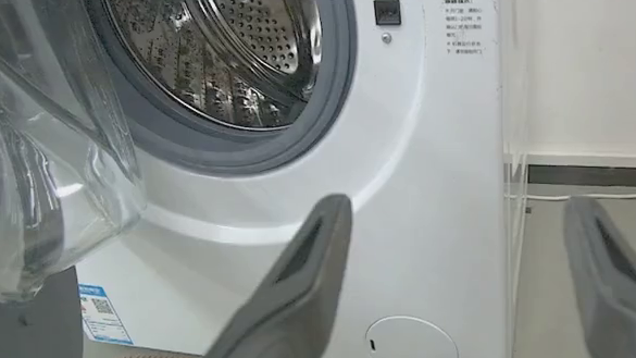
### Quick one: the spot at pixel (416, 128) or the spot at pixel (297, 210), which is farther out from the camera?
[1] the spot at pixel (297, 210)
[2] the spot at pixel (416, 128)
[1] the spot at pixel (297, 210)

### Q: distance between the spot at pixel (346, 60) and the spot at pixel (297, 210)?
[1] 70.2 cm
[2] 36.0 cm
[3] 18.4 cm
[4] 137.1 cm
[3] 18.4 cm

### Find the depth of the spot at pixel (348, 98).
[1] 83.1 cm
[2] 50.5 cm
[2] 50.5 cm

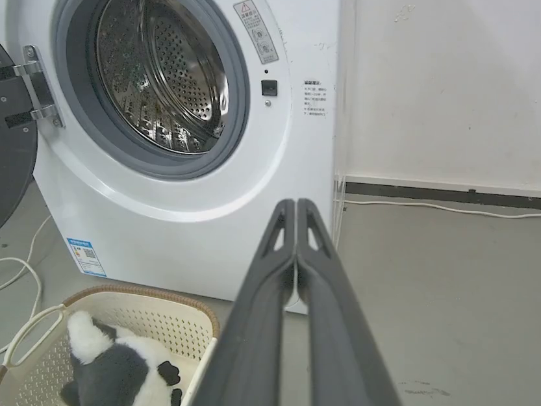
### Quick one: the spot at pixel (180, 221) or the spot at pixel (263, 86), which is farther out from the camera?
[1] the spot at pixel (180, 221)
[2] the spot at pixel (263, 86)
[1] the spot at pixel (180, 221)

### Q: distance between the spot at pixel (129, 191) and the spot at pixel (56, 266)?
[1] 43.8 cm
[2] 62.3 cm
[1] 43.8 cm

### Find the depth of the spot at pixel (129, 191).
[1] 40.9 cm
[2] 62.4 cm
[2] 62.4 cm

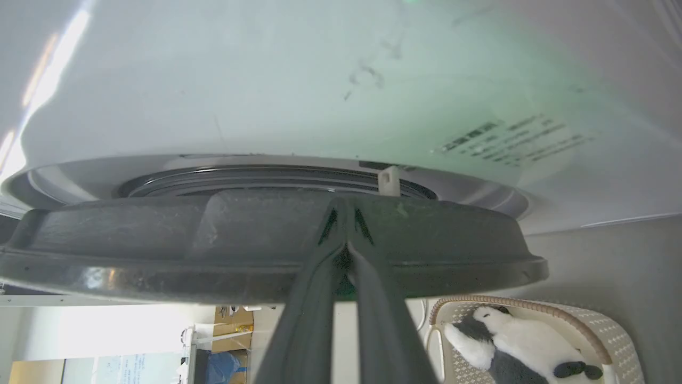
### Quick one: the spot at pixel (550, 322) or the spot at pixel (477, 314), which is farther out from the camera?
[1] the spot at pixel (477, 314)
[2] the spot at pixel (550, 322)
[1] the spot at pixel (477, 314)

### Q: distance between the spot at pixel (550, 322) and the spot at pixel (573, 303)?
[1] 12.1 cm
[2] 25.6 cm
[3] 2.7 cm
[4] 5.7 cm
[4] 5.7 cm

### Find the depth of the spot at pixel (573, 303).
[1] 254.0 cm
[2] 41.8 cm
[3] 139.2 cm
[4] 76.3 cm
[2] 41.8 cm

